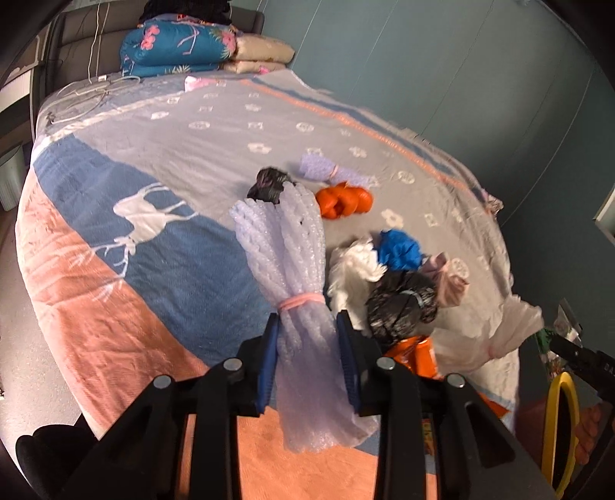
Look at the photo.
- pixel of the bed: 153,162
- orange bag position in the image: 343,200
